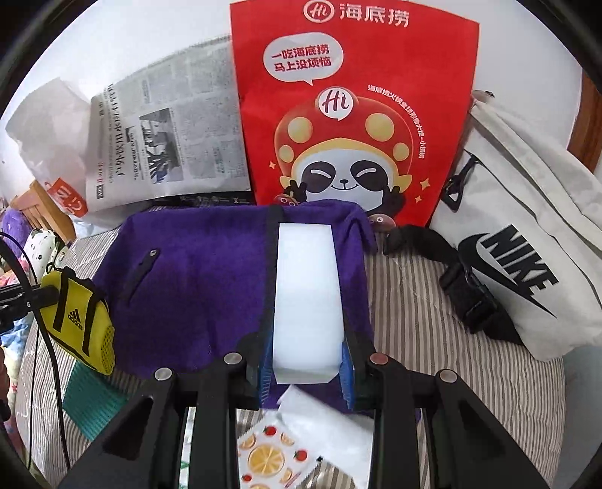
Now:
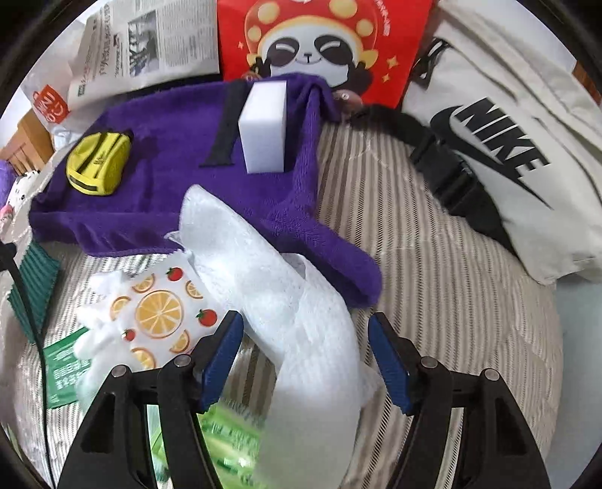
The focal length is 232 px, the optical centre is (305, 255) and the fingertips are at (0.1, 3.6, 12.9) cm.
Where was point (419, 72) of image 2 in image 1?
[449, 191]
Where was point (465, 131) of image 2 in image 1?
[489, 257]
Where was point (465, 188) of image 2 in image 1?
[487, 313]
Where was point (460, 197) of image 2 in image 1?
[482, 320]
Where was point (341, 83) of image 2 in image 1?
[376, 207]
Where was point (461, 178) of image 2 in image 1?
[484, 305]
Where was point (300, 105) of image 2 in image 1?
[342, 240]
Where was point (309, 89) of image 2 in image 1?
[350, 223]
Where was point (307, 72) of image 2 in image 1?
[344, 199]
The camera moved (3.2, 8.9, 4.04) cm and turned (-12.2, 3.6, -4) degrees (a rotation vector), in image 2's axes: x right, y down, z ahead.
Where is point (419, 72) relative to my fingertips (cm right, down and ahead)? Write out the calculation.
In image 1: (449, 191)
Lens distortion: too large to triangulate
Depth by eye: about 16.2 cm
Right of the camera: about 11.9 cm
Down from the camera: about -19.2 cm
Offset = (right, down, depth) - fingertips = (11.9, -19.2, 16.2) - (0.1, 3.6, 12.9) = (11.8, -22.8, 3.3) cm
Is that point where the fingertips would close? no
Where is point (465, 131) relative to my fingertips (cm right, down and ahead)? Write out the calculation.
In image 1: (489, 257)
Lens distortion: too large to triangulate
Depth by eye: about 15.2 cm
Right of the camera: about 14.7 cm
Down from the camera: about -11.4 cm
Offset = (right, down, depth) - fingertips = (14.7, -11.4, 15.2) - (0.1, 3.6, 12.9) = (14.6, -15.0, 2.3) cm
Is that point where the fingertips would close? no
